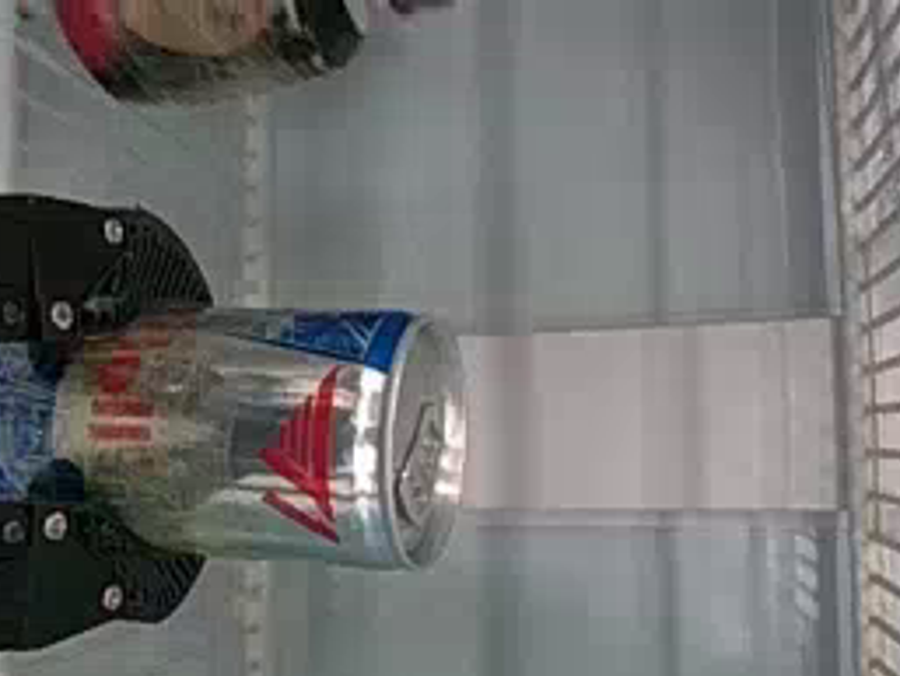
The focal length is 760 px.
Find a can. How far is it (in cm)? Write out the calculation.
Position in the image: (257, 429)
Edges: (136, 529), (140, 316)
Apparent size = sqrt((140 - 136)^2 + (529 - 316)^2) = 213 px
Actual size ≈ 4.3 cm
Depth = focal length * actual size / apparent size = 760 * 4.3 / 213 = 15.3 cm
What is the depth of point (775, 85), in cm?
34.7
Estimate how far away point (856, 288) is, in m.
0.311
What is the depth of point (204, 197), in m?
0.370
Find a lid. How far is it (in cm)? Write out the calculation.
Position in the image: (421, 446)
Edges: (423, 320), (423, 565)
Apparent size = 565 - 320 = 245 px
Actual size ≈ 4.8 cm
Depth = focal length * actual size / apparent size = 760 * 4.8 / 245 = 14.9 cm
